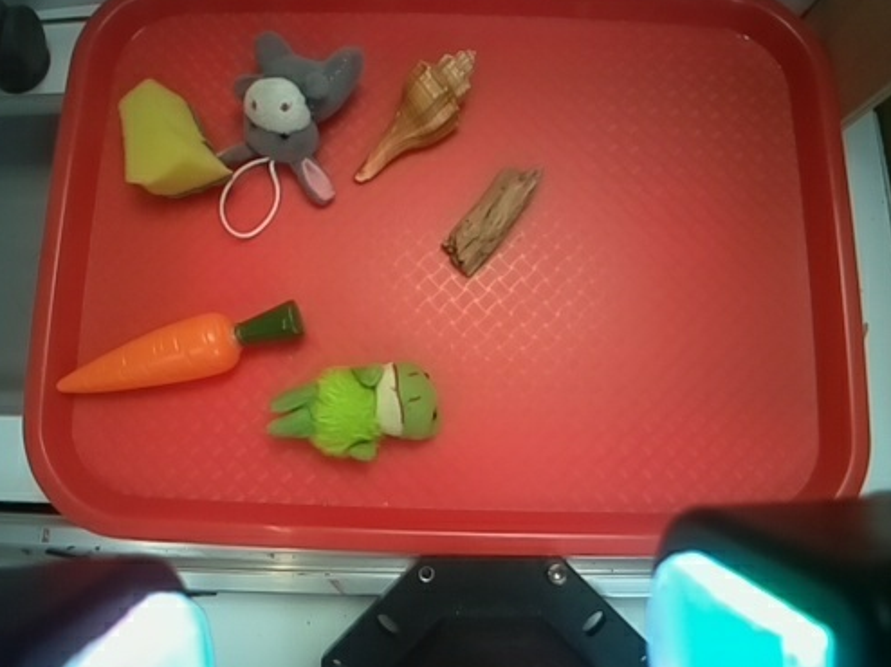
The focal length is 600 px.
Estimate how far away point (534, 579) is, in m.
0.28
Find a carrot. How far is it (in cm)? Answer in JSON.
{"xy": [190, 348], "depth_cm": 28.7}
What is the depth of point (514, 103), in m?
0.33
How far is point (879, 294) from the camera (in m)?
0.33
